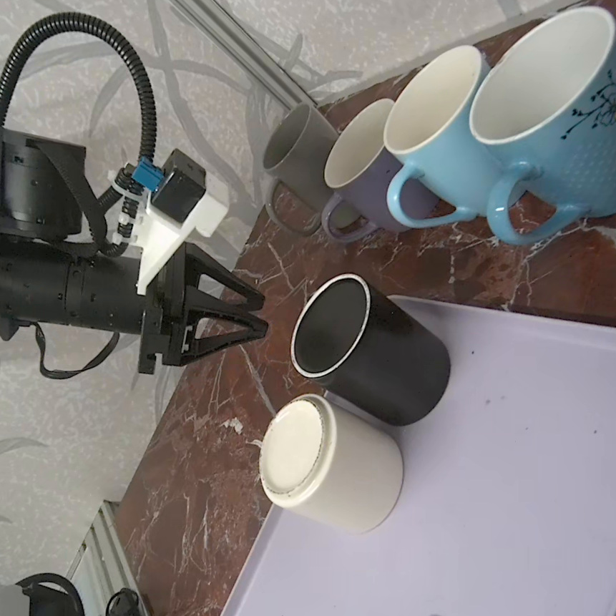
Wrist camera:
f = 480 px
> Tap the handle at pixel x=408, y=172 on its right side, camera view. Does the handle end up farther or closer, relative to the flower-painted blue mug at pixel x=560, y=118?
Farther.
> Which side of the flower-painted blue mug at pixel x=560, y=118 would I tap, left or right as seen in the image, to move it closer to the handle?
Right.
